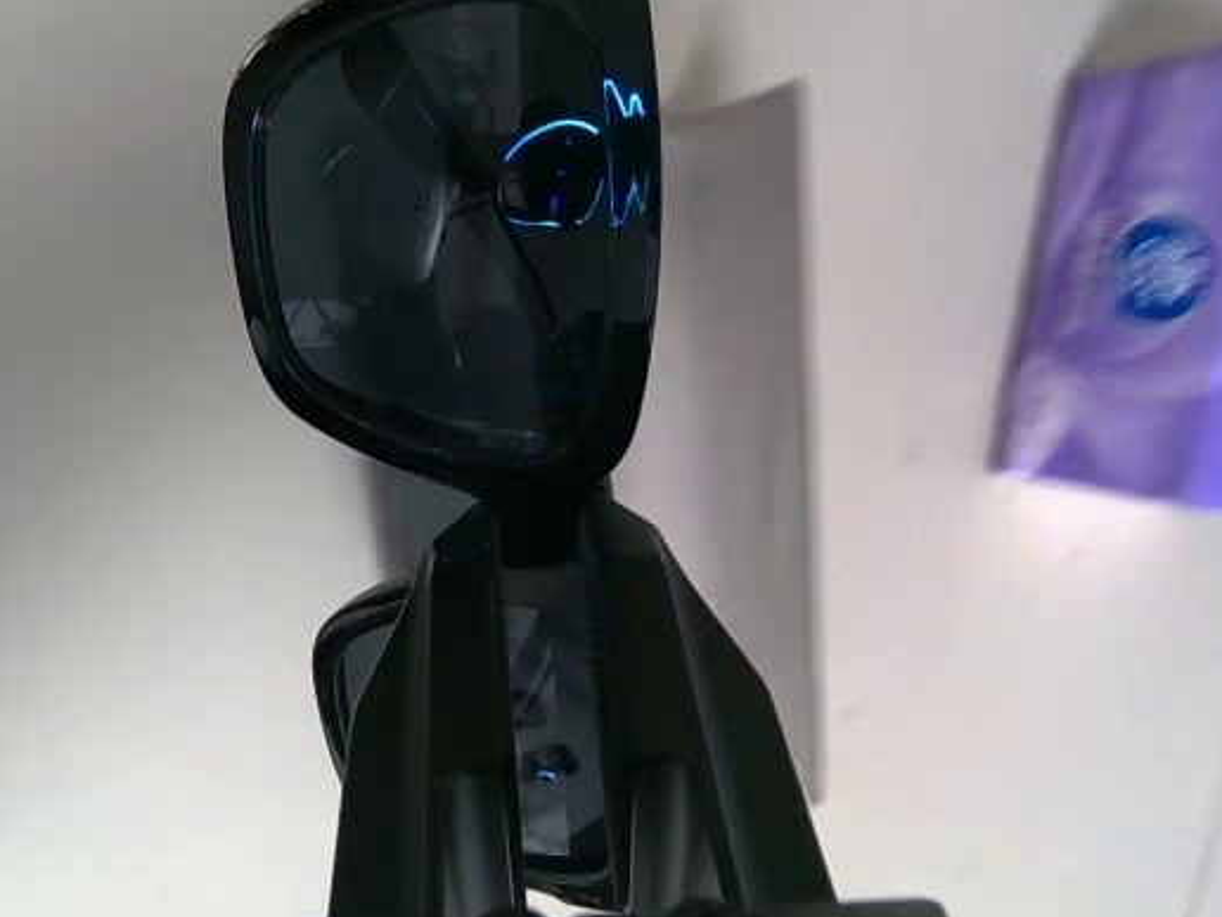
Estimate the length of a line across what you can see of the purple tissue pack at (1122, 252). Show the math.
Physical span ≈ 11.5 cm
Endpoints: (1122, 72), (1122, 489)
Apparent span = 489 - 72 = 417 px
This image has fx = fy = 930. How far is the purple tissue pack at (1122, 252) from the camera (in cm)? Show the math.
Distance = focal length · physical span / apparent span = 930 · 11.5 / 417 = 25.6 cm
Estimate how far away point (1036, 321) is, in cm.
27.1
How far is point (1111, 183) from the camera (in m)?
0.25
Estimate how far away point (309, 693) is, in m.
0.21
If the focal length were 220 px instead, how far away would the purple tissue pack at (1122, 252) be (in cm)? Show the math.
Distance = focal length · physical span / apparent span = 220 · 11.5 / 417 = 6.1 cm
